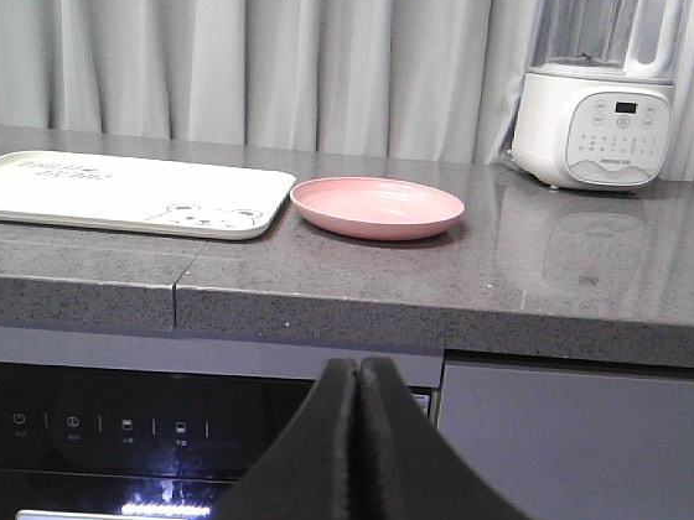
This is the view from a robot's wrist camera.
Measured from the camera, the farther of the point at (663, 435) and the point at (143, 141) is the point at (143, 141).
As the crow flies, the point at (176, 344) to the point at (611, 312) is 14.4in.
Weighing the point at (332, 401) against the point at (222, 421) for camera distance, the nearer is the point at (332, 401).
Seen from the camera, the point at (176, 344) lies at a depth of 20.8in.
Of the pair the point at (611, 312) and the point at (410, 156), the one farther out is the point at (410, 156).
